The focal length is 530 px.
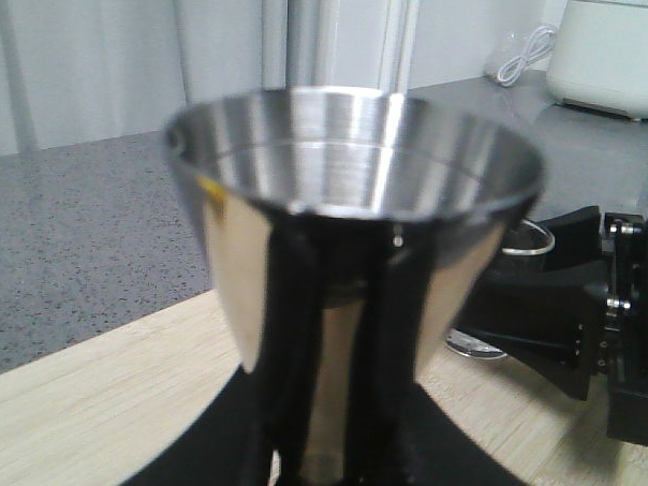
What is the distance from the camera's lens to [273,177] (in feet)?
0.29

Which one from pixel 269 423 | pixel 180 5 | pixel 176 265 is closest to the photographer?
pixel 269 423

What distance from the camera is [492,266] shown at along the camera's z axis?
239 mm

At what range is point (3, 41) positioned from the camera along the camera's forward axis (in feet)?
1.57

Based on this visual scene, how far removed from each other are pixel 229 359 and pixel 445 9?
2.727 ft

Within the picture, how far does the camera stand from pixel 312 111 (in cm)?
9.2

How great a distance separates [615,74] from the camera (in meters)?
0.80

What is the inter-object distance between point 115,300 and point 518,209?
11.23 inches

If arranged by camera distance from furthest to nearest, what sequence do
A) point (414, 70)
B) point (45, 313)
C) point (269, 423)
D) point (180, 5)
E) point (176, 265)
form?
point (414, 70) → point (180, 5) → point (176, 265) → point (45, 313) → point (269, 423)

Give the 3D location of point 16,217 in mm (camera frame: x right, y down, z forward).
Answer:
(-223, -19, 386)

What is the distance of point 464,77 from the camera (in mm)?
1023

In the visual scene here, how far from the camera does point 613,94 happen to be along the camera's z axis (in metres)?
0.81

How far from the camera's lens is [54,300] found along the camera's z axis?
30.3 centimetres

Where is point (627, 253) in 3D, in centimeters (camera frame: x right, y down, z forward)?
(12.5, 0.4, 22.1)

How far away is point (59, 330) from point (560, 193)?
0.45 m

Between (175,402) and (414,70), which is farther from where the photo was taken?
(414,70)

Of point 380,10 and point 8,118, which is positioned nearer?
point 8,118

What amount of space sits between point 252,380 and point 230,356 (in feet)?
0.59

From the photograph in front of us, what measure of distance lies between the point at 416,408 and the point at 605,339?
0.464 feet

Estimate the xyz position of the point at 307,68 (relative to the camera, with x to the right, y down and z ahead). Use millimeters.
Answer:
(-23, -245, 734)

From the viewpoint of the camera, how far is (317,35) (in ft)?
2.38

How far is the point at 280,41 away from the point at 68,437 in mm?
580

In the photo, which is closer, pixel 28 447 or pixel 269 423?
pixel 269 423
